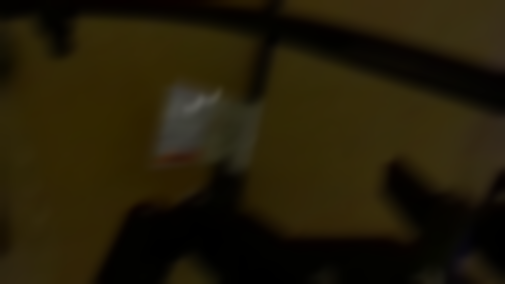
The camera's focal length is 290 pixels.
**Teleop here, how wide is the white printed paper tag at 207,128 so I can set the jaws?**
Approx. 58 mm.

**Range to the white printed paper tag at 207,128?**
Approx. 185 mm.

